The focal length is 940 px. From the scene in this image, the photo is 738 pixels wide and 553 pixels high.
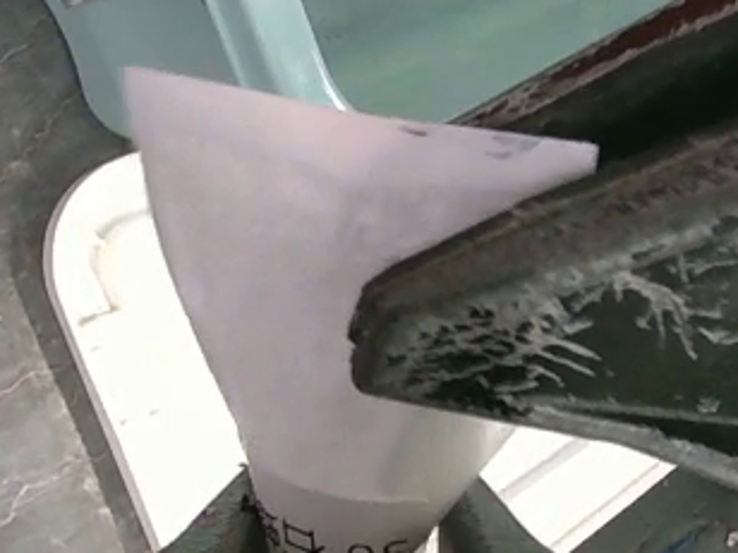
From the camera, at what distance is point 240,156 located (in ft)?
0.31

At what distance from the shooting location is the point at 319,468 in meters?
0.11

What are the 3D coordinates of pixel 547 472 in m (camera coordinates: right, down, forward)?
(0.080, 0.088, 0.416)

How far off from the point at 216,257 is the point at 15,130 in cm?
20.9

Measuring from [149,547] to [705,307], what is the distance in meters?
0.27

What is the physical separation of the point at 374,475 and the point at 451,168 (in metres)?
0.04

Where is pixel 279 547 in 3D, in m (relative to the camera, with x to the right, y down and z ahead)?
(-0.012, 0.035, 0.118)

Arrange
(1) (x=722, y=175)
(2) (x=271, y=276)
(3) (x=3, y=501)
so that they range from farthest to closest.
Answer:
(3) (x=3, y=501) > (2) (x=271, y=276) > (1) (x=722, y=175)

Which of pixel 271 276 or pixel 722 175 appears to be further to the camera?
pixel 271 276

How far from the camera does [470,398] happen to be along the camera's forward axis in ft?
0.29

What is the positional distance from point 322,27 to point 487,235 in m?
0.28

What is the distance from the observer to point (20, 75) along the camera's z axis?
28.4 centimetres

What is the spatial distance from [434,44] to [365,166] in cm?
29.0

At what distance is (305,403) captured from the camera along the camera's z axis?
103 mm

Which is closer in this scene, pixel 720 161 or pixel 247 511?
pixel 720 161

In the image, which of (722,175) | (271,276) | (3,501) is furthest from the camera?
(3,501)

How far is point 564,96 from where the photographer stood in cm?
9.0

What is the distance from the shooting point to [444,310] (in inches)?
3.18

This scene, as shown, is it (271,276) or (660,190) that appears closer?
(660,190)

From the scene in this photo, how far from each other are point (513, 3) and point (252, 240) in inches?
12.71

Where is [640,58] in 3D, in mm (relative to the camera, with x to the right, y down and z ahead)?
(25, -20, 88)

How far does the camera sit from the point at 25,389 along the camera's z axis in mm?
285

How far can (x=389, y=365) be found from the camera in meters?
0.09
